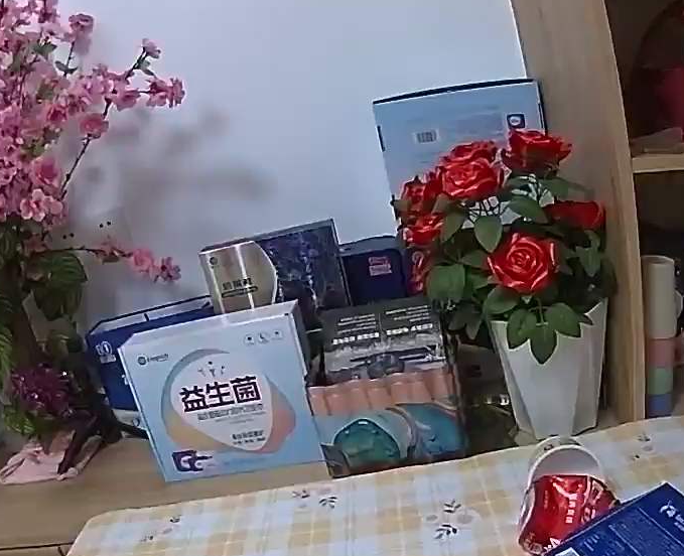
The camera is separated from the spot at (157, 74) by 107 cm.
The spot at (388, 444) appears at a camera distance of 80 cm.
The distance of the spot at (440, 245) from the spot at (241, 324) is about 30 cm.
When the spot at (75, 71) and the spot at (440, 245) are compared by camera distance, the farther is the spot at (75, 71).
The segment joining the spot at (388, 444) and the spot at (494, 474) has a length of 15 cm.
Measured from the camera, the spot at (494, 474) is 72 cm away.
